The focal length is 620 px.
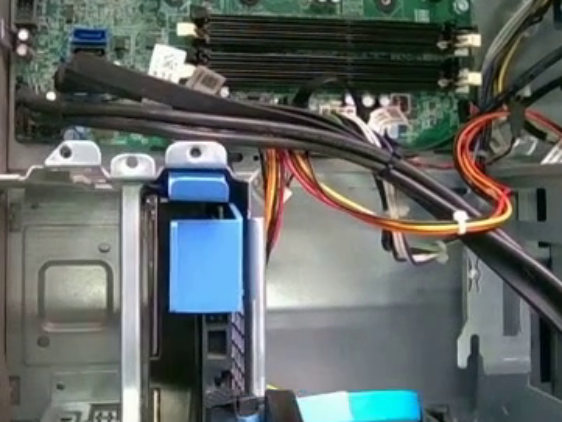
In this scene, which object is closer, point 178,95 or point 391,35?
point 178,95

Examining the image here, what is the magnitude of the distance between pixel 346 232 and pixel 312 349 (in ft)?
0.218

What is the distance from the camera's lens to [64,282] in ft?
1.018

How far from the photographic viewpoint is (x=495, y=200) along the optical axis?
0.284 meters

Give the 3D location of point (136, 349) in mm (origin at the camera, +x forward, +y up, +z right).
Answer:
(173, -39, -41)

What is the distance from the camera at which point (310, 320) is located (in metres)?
0.343

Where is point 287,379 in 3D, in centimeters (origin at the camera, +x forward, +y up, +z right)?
(34.1, -9.0, 0.2)

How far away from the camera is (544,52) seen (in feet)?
1.201

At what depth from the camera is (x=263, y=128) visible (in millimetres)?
250

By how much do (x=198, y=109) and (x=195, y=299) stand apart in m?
0.097

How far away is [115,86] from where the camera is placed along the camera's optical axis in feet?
0.792

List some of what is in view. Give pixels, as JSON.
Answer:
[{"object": "blue data cable", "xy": [361, 407]}]

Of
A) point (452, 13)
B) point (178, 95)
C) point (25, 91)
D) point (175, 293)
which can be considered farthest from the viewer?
point (452, 13)

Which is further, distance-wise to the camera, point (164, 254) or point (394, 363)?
point (394, 363)

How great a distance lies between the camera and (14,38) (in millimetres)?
286

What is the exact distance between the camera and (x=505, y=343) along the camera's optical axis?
306 mm

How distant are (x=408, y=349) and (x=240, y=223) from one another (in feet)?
0.696

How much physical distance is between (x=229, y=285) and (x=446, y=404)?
0.759 ft
